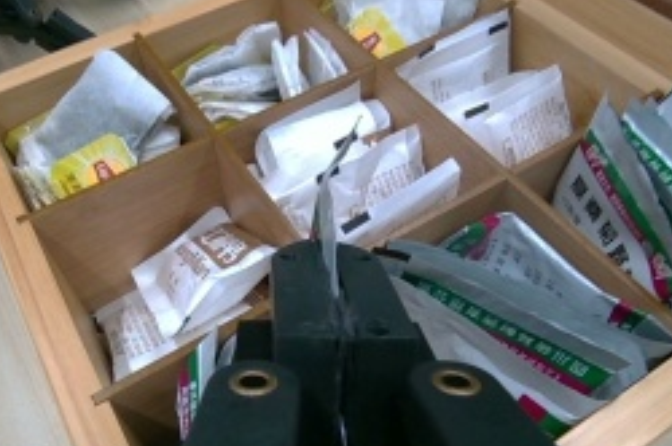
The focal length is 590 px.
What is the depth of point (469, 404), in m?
0.07
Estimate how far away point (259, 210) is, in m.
0.19
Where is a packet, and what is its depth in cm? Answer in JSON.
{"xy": [194, 280], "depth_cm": 19.0}
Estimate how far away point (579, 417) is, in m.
0.14
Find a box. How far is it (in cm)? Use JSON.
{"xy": [624, 41], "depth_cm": 21.6}
